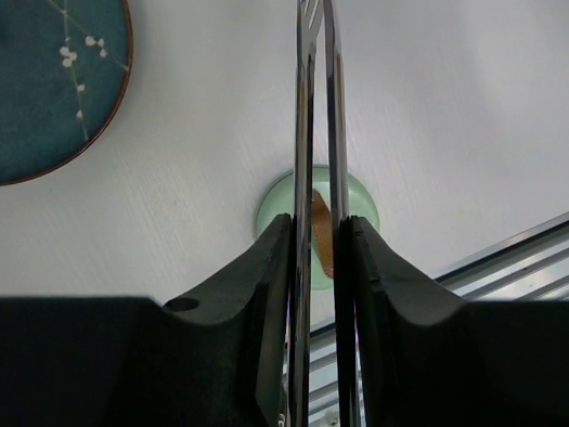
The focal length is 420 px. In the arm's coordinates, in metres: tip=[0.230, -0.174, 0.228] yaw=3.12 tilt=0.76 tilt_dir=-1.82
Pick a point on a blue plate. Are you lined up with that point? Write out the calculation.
Blue plate: pixel (54, 10)
Going straight down, the gripper lands at: (324, 225)
Gap right in the picture ≈ -0.158 m
Gap up in the picture ≈ 0.114 m
Picture right, in the arm's axes = (cos(yaw), sin(yaw)) = (cos(3.12), sin(3.12)) = (-1.000, 0.022)
Picture up, in the arm's axes = (-sin(yaw), cos(yaw)) = (-0.022, -1.000)
Move = gap right × picture right + gap up × picture up = -0.158 × (-1.000, 0.022) + 0.114 × (-0.022, -1.000) = (0.155, -0.117) m
Target = tip + move = (0.230, -0.174) + (0.155, -0.117) = (0.385, -0.291) m
Length of the move = √(0.155² + (-0.117)²) = 0.194 m
Lined up (within 0.02 m)? 0.194 ≥ 0.02, so no
